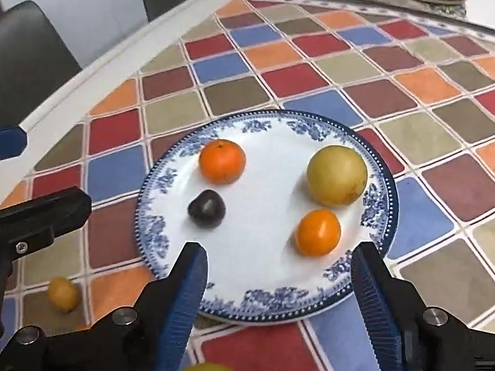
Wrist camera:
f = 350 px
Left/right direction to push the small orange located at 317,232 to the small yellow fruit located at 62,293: left.
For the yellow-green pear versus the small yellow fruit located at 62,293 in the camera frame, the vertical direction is up.
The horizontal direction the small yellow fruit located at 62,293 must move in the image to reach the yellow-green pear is right.
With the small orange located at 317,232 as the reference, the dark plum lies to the left in the picture.
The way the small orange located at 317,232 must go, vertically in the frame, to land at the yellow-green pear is up.
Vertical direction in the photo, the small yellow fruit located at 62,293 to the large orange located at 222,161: up.
